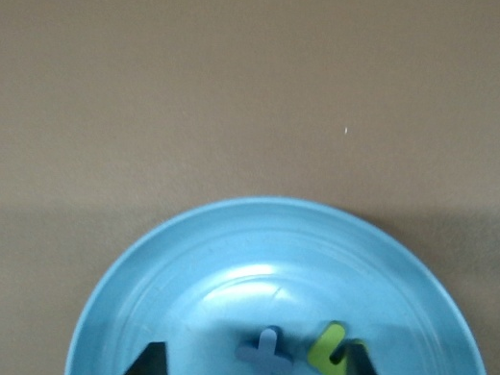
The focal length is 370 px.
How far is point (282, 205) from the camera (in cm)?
17.2
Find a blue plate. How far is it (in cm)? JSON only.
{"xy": [232, 268], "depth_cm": 19.1}
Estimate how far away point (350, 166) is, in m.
0.192
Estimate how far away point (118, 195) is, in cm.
20.8
